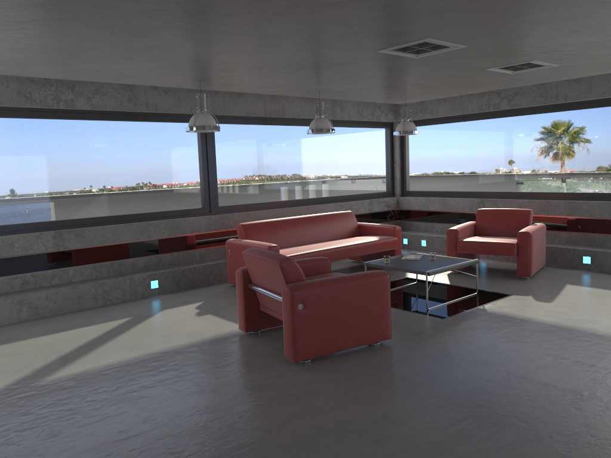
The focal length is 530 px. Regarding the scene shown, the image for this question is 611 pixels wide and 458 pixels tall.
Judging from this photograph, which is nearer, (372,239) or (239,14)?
(239,14)

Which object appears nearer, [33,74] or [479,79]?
[33,74]

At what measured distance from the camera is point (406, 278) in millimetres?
7582

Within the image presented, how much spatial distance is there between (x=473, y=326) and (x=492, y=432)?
214 cm

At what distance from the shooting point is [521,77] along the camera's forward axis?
6.58 metres

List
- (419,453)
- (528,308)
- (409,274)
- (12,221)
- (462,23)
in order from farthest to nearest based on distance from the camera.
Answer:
(409,274), (12,221), (528,308), (462,23), (419,453)

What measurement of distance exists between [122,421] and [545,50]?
483cm

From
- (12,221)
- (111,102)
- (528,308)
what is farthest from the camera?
(111,102)

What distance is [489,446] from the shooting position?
9.92 ft

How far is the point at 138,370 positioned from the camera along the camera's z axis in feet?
14.5

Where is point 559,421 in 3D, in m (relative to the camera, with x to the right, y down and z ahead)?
(1.58, 1.20, 3.29)

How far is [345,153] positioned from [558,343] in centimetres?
593

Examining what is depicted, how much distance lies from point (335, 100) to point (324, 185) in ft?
4.96

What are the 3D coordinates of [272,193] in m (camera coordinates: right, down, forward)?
(-0.54, -0.59, 8.84)

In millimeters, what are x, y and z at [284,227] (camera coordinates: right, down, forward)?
(-304, -22, 7803)

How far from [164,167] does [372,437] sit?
5.44 metres

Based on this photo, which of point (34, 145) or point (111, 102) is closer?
point (34, 145)

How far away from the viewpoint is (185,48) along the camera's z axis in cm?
435

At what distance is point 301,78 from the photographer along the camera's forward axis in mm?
6048

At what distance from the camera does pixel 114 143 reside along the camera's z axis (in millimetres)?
7084

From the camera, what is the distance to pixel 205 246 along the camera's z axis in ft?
25.9

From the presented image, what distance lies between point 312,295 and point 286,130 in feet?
16.7

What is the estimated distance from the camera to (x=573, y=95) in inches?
311
